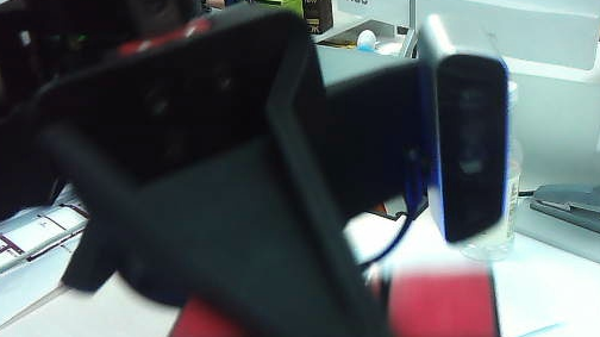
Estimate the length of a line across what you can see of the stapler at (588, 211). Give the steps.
Real size ≈ 5.2 cm
Edges: (584, 226), (598, 186)
Size in the image = √((598 - 584)² + (226 - 186)²) = 42 px
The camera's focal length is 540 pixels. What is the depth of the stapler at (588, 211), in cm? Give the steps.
Depth = focal length × real size / size in the image = 540 × 5.2 / 42 = 66.9 cm
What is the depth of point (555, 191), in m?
0.696
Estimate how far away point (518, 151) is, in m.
0.595
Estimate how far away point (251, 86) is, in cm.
13.6
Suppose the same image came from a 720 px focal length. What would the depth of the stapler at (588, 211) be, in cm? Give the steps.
Depth = focal length × real size / size in the image = 720 × 5.2 / 42 = 89.1 cm
